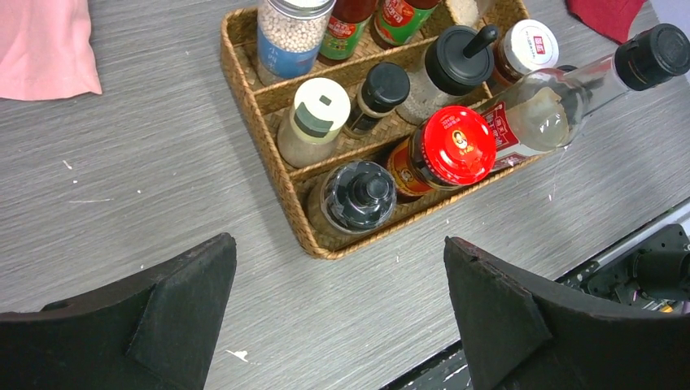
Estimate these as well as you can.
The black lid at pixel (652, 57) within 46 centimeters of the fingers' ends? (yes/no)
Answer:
Yes
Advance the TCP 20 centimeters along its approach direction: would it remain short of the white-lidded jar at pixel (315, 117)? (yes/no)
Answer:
No
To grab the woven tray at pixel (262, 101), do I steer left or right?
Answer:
Left
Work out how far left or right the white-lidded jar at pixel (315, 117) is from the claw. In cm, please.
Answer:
2.1 centimeters to the left
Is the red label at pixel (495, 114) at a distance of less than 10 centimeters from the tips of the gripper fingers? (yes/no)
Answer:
No
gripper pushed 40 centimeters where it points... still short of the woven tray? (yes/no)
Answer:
No
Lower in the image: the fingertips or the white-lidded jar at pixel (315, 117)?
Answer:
The fingertips
